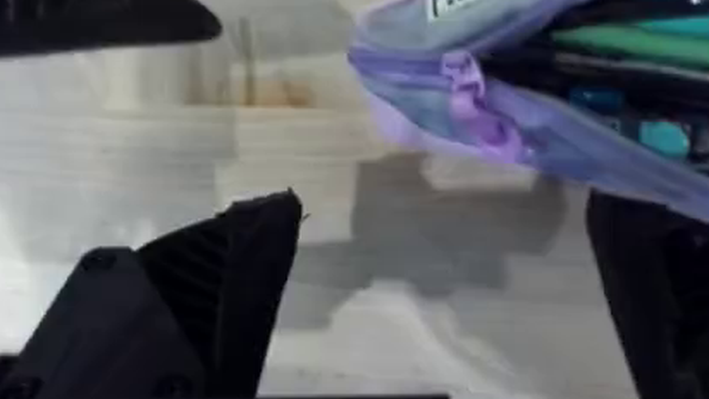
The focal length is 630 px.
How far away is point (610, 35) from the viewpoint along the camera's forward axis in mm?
237

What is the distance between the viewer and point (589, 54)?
9.58 inches

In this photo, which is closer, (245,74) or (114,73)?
(245,74)

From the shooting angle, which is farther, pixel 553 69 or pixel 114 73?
pixel 114 73

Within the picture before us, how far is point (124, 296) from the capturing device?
0.140 metres

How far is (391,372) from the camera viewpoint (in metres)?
0.331

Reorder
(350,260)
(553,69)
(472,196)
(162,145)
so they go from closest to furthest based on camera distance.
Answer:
(553,69) < (472,196) < (350,260) < (162,145)

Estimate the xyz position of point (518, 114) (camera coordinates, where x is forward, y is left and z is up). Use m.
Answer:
(0.205, -0.055, 0.029)

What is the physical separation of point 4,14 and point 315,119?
16.4 centimetres

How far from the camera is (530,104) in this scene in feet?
0.656

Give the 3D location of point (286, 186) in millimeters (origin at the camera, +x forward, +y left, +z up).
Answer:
(338, 35, 7)

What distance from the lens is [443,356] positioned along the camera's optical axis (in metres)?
0.320

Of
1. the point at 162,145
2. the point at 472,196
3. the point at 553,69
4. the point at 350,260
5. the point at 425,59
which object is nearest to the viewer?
the point at 425,59

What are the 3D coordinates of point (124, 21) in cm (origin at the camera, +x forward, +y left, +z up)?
(18.9, 6.5, 5.2)

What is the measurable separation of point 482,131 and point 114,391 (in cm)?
13.7

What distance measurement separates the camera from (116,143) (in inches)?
14.53

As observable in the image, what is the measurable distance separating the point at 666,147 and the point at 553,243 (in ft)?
0.245

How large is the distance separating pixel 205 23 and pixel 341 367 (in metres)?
0.205

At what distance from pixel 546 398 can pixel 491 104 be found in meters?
0.170

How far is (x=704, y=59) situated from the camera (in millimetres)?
228

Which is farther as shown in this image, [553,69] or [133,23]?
[553,69]

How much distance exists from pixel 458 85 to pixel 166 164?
0.206 m

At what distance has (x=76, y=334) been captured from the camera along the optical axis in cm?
13.1
